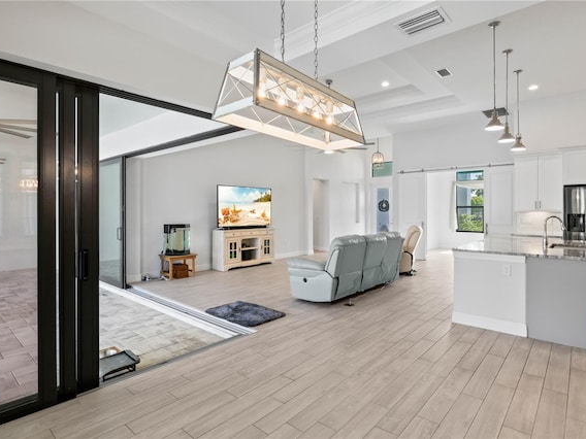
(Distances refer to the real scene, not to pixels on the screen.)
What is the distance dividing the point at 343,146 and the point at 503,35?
260 cm

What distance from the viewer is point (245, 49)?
3502 millimetres

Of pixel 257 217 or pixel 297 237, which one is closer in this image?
pixel 257 217

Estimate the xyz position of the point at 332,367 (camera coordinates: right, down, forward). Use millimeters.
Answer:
(340, 1266, 2956)

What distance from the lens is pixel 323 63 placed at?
12.0 ft

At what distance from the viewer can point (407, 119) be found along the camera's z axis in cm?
774

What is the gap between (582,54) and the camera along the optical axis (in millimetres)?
4506

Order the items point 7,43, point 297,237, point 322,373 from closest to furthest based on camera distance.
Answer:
1. point 7,43
2. point 322,373
3. point 297,237

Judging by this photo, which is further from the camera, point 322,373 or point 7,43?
point 322,373

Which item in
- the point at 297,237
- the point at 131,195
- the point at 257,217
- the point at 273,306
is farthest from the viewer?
the point at 297,237

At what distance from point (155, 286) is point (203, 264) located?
5.62 ft

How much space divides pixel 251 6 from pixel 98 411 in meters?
3.40

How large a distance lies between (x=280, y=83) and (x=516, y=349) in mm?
3246

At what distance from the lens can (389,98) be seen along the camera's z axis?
7.03m

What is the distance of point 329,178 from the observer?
10992 mm

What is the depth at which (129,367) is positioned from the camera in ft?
9.98

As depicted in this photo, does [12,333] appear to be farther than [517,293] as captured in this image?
No

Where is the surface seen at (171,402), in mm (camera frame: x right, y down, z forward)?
(-858, 1297, 2466)

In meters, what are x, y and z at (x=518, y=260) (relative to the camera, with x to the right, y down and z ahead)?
(2.36, 0.43, 3.59)

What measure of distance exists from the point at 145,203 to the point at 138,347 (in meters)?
3.88

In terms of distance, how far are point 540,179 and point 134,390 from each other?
7335mm

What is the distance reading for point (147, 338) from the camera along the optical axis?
12.9 feet

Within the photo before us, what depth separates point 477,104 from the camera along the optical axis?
6.57m
